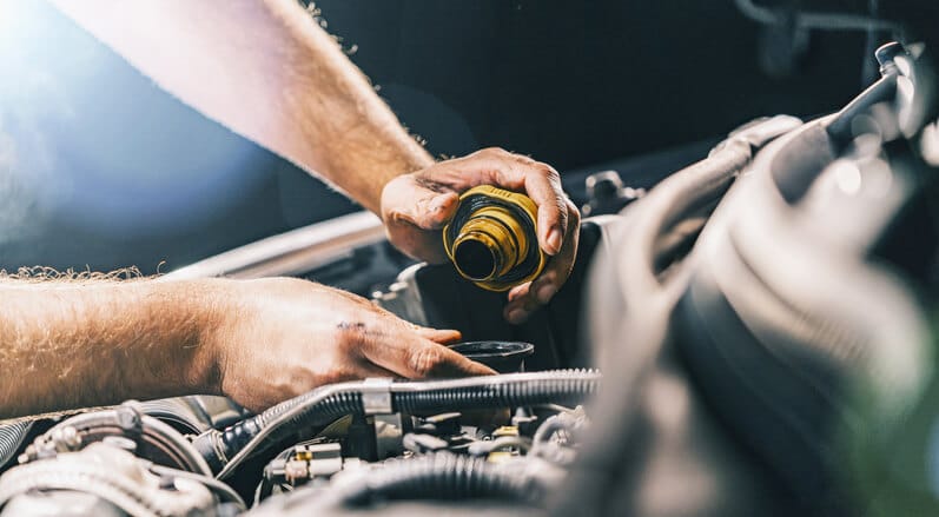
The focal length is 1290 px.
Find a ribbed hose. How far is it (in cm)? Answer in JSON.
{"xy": [398, 398], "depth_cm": 80.0}
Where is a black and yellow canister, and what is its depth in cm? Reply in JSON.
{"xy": [495, 238], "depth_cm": 97.7}
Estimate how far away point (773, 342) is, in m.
0.677
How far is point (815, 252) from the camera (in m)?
0.697
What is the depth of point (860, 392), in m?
0.656
